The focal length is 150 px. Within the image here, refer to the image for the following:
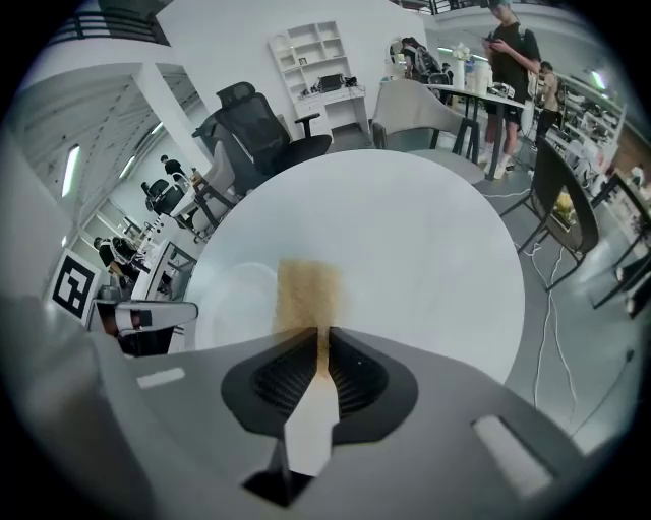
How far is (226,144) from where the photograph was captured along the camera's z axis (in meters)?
1.154

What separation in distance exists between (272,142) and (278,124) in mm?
515

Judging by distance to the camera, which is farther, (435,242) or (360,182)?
(360,182)

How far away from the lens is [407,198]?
0.200 meters

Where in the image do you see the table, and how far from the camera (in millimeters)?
(428, 254), 157 millimeters

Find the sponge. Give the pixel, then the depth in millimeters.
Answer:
(308,291), 112 millimeters

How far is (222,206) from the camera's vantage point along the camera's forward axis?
88.9cm

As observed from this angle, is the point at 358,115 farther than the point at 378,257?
Yes

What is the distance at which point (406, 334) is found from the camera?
0.130m

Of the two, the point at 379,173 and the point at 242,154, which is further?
the point at 242,154

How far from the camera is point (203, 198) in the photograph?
0.781 m

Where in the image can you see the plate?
(236, 303)

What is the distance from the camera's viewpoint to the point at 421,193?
7.70 inches

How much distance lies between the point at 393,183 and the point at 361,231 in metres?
0.105

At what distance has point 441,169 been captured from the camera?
197 millimetres

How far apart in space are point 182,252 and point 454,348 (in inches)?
67.96

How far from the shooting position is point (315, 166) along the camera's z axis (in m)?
0.301

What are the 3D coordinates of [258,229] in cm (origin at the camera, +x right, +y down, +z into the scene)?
(-11.9, -4.9, 26.0)

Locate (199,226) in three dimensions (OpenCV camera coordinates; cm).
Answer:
(-86.4, -20.5, 88.2)

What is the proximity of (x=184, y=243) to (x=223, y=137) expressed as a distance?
2013 millimetres
